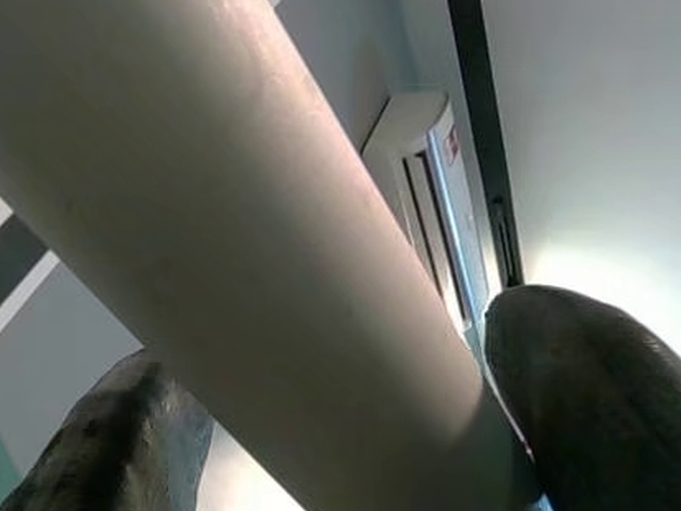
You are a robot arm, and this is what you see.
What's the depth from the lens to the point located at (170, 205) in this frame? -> Around 5.8 cm
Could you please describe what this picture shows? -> A thick, pale, smooth cylindrical object crosses the view diagonally near two dark, rounded gripper fingers, with a white wall-mounted unit that looks like an air conditioner and pale surfaces behind it.
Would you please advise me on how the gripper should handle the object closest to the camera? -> Please close the fingers gently and evenly around its rounded sides, as its smooth surface might slip and it's unclear how firm it is.
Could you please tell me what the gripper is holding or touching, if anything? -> A thick, pale cylindrical object lies between the gripper's fingers, though it isn't clear whether they are gripping it.
